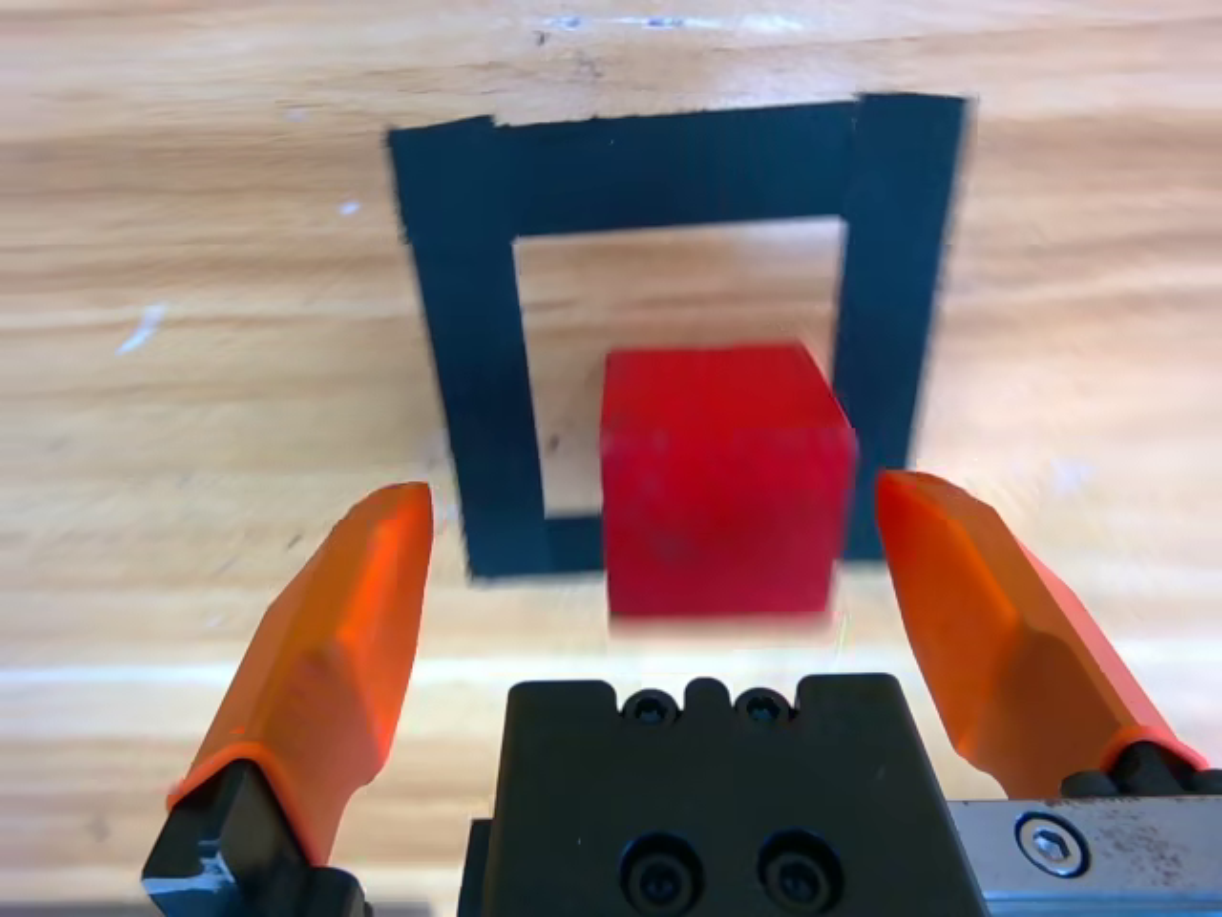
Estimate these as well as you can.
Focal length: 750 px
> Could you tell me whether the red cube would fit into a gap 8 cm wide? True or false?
true
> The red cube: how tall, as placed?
It's 4.2 cm tall.
